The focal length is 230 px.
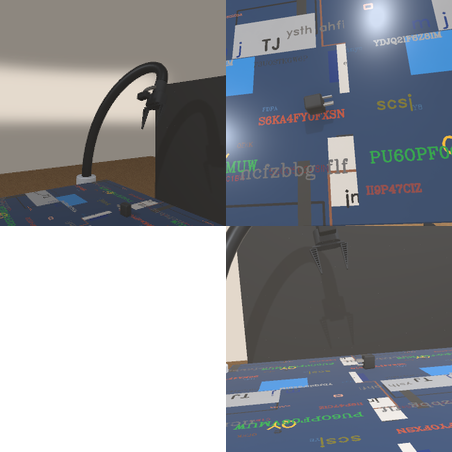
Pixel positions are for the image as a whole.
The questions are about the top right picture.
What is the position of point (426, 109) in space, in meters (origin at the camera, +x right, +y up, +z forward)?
(0.135, 0.005, 0.363)

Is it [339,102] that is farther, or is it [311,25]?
[311,25]

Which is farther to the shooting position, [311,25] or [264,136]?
[311,25]

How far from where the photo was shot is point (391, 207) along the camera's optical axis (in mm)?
326

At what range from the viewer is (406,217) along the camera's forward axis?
321mm

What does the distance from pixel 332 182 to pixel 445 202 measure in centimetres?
15.9

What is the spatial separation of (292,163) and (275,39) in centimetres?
24.1

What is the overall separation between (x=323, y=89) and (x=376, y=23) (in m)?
0.157

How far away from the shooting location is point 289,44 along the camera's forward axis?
43.1cm

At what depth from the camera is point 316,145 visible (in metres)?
0.366

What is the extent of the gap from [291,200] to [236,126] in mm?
159

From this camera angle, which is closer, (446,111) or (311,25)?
(446,111)

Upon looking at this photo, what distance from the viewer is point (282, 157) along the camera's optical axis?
1.202 ft

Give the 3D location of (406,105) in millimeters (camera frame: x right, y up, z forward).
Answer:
(106, 12, 369)

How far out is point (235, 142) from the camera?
38.4 cm

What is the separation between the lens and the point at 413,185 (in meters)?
0.332

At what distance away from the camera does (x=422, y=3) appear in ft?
1.389

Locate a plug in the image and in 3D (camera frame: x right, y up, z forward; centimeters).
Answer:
(316, 103), at (-3.5, 1.4, 35.0)
